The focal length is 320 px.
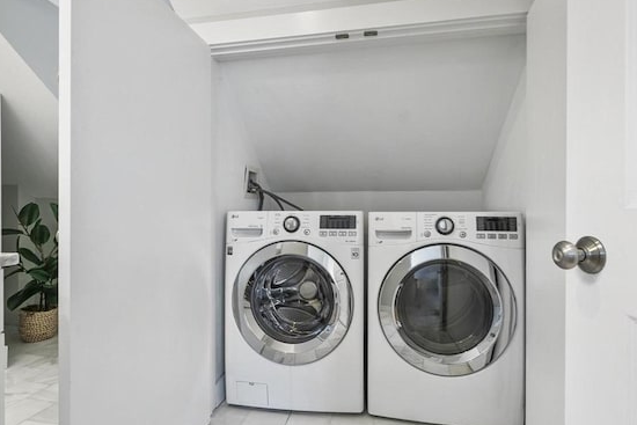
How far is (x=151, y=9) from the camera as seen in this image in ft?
3.55

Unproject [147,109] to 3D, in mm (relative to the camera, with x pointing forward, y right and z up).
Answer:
(1056, -559, 336)

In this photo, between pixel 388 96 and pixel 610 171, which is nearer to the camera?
pixel 610 171

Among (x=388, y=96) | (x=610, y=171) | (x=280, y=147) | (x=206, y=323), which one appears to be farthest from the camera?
(x=280, y=147)

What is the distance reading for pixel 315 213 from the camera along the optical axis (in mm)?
1528

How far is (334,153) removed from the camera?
6.66ft

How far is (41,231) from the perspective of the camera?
238 cm

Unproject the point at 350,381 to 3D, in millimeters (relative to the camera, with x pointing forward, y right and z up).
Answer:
(1444, 148, -782)

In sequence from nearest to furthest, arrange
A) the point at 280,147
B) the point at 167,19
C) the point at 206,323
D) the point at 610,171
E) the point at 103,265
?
1. the point at 610,171
2. the point at 103,265
3. the point at 167,19
4. the point at 206,323
5. the point at 280,147

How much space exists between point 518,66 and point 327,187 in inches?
51.4

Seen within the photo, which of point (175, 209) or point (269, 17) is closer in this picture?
point (175, 209)

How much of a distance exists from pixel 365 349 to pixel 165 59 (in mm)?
1537

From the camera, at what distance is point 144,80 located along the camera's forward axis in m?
1.04

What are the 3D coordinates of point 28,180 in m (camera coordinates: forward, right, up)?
(2.59, -2.34, 0.26)

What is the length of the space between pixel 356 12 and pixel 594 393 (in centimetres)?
149

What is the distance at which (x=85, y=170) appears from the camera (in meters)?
0.83

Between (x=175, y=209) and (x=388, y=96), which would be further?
(x=388, y=96)

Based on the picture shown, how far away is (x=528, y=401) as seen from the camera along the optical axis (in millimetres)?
1179

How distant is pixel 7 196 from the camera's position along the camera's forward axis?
104 inches

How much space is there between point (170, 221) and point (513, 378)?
5.01ft

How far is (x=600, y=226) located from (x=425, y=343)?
110cm

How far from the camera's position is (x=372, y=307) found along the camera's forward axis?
4.76ft

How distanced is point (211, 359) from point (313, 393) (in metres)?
0.50
